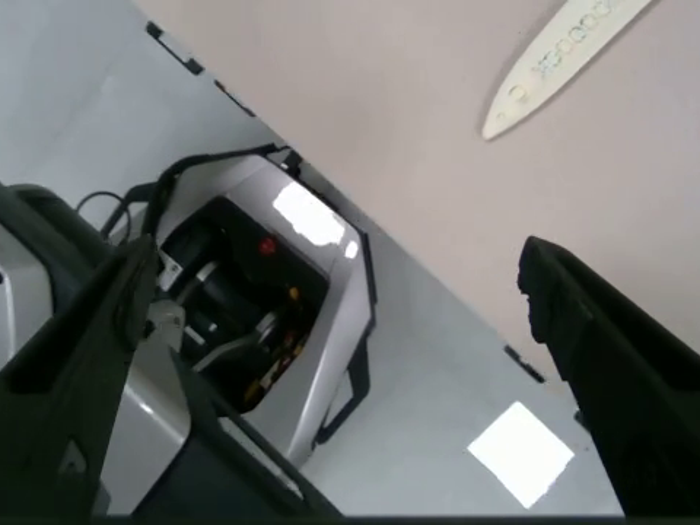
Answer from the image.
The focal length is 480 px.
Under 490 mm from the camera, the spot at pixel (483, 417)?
no

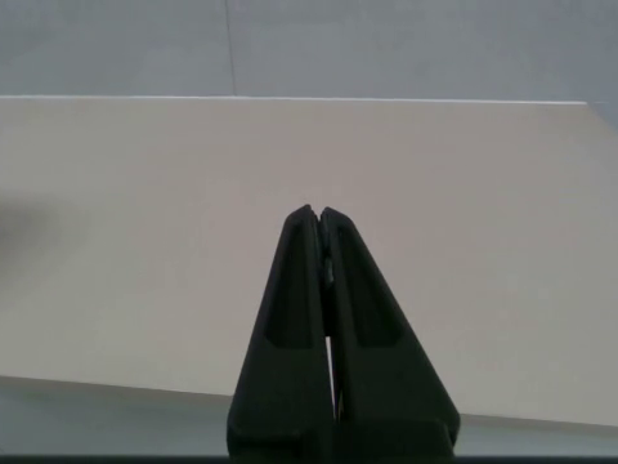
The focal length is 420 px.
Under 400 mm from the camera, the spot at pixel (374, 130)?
no

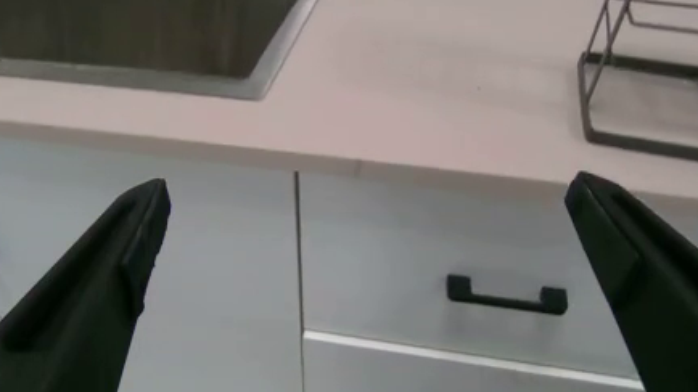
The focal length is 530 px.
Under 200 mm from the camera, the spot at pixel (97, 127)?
no

